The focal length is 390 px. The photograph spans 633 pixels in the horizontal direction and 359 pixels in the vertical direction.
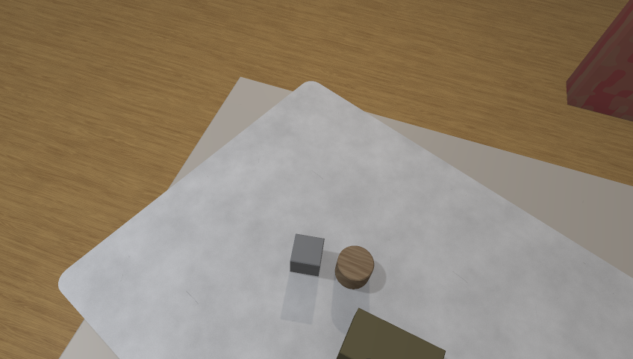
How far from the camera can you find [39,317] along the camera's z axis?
102.8cm

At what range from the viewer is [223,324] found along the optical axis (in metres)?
0.421

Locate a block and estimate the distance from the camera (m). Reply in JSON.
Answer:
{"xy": [307, 254], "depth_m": 0.435}

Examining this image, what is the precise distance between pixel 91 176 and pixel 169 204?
95.0 centimetres

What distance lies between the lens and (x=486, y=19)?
189.8cm

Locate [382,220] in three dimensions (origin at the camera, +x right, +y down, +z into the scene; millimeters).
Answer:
(85, 52, 503)

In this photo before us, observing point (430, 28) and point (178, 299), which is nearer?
point (178, 299)

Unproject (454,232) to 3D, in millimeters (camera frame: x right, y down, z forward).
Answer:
(176, 67, 500)

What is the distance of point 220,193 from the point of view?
51.0cm

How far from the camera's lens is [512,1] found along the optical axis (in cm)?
200.0

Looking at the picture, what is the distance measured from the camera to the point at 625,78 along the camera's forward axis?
144.1 centimetres

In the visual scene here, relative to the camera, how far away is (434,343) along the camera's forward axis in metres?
0.424

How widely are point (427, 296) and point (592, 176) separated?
32.4 cm

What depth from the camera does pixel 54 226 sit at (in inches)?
46.11

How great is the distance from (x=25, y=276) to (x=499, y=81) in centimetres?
181.0

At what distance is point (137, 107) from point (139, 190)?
0.371 metres

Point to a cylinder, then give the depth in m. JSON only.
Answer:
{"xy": [354, 267], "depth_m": 0.433}

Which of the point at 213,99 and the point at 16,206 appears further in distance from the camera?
the point at 213,99

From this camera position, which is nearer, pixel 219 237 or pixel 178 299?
pixel 178 299
